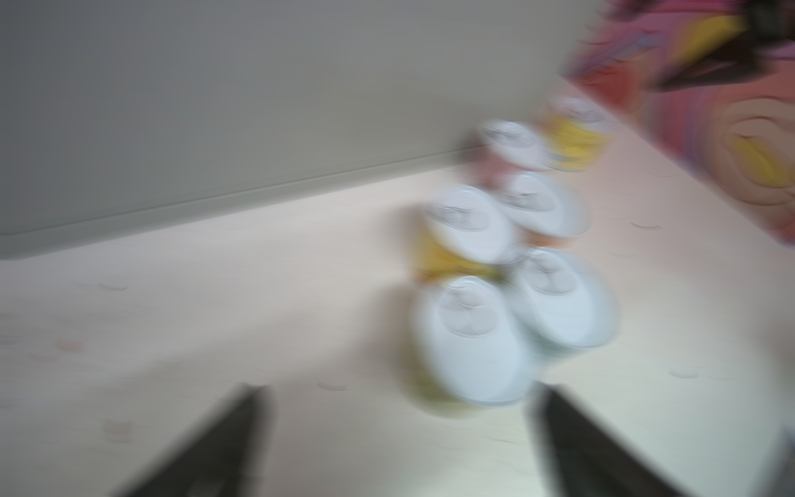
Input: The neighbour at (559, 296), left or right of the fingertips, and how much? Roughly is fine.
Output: Right 12 cm
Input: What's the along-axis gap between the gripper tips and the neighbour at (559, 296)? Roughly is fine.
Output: 10 cm
